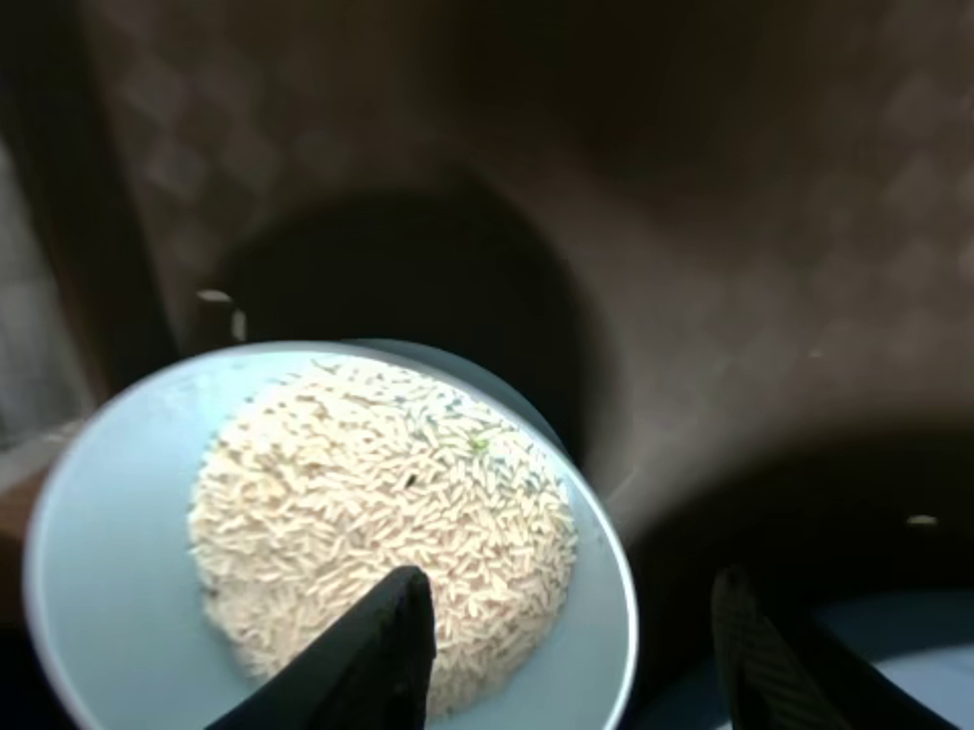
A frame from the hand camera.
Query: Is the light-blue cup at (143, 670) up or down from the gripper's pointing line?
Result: For pointing at the light-blue cup at (143, 670), the required vertical shift in the tool frame is down.
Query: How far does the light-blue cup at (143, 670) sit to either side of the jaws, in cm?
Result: The left-right offset of the light-blue cup at (143, 670) with respect to the end effector is 9.5 cm to the left.
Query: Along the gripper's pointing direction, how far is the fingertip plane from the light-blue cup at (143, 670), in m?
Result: Moving straight along its axis, the tool tip reaches the level of the light-blue cup at (143, 670) after 0.029 m.
